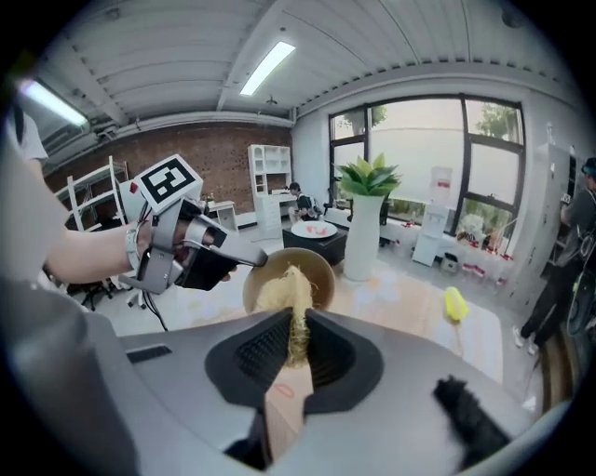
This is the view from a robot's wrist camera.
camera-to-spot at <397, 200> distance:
7.2ft
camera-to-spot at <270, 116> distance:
8.4ft
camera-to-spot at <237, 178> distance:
9.6ft
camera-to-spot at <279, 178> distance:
11.4ft
